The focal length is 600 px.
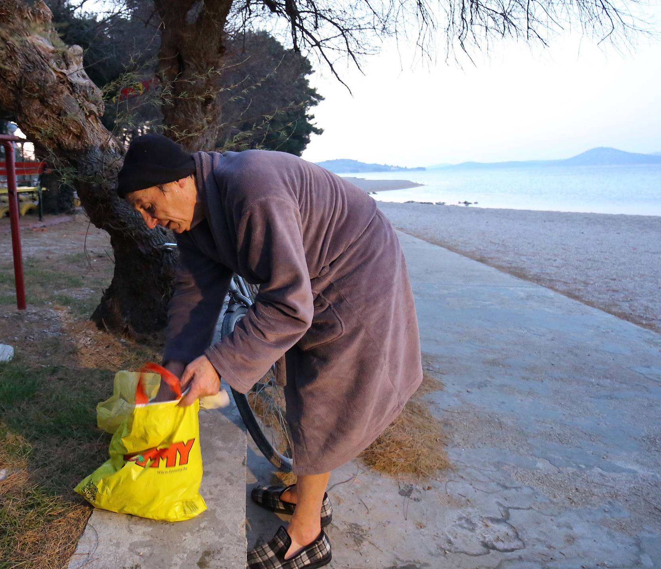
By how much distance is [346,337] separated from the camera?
6.77ft

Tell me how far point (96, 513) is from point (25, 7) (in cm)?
287

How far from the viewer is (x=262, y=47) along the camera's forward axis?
8546 millimetres

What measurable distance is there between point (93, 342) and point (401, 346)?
9.06 feet

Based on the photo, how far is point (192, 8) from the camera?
22.1ft

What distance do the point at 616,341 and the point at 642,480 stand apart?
2553 millimetres

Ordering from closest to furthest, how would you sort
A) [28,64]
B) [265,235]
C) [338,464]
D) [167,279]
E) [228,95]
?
[265,235], [338,464], [28,64], [167,279], [228,95]

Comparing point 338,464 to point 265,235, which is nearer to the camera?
point 265,235

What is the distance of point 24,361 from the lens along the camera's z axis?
369cm

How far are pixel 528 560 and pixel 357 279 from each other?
144 cm

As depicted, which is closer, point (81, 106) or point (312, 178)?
point (312, 178)

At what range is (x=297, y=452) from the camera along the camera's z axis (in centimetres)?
220

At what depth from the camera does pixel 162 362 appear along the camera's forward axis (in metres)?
2.24

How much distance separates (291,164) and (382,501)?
1738 millimetres

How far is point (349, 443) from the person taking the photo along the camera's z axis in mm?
2139

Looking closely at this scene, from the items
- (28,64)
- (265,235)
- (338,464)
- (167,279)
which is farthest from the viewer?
(167,279)

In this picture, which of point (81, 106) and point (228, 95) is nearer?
point (81, 106)

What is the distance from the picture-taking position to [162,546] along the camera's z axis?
6.52 ft

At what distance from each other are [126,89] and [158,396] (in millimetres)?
3073

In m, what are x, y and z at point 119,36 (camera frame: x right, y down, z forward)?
(-4.32, -5.10, 12.35)

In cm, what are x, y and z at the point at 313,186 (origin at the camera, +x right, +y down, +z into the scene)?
(-6, -32, 199)

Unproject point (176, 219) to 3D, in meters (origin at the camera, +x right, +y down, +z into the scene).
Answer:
(-0.51, -0.22, 1.99)

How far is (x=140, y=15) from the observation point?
31.8 ft
